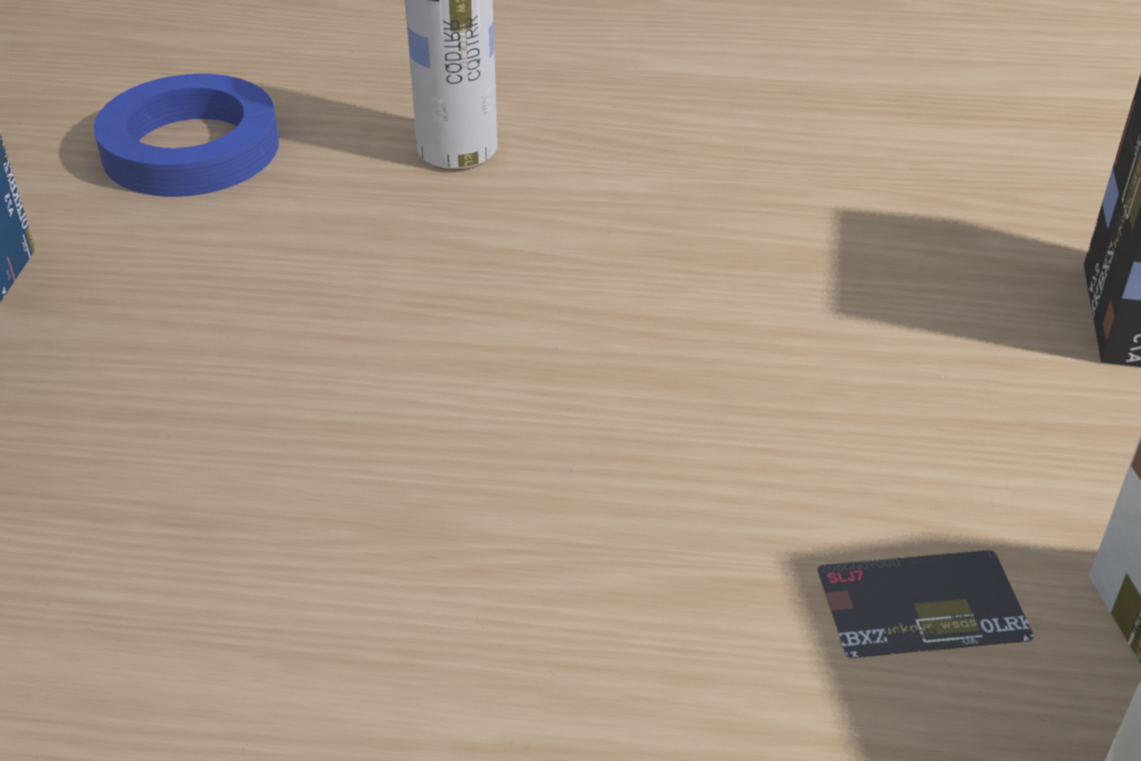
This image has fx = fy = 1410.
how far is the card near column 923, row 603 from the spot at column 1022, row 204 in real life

Approx. 13.7 inches

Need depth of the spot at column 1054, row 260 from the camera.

Approx. 33.2 inches

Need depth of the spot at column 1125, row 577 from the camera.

Approx. 24.4 inches

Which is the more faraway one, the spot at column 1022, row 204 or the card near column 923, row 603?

The spot at column 1022, row 204

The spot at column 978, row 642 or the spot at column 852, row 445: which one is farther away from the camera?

The spot at column 852, row 445

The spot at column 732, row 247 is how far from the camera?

Approx. 33.5 inches

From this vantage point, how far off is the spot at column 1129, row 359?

Approx. 30.1 inches

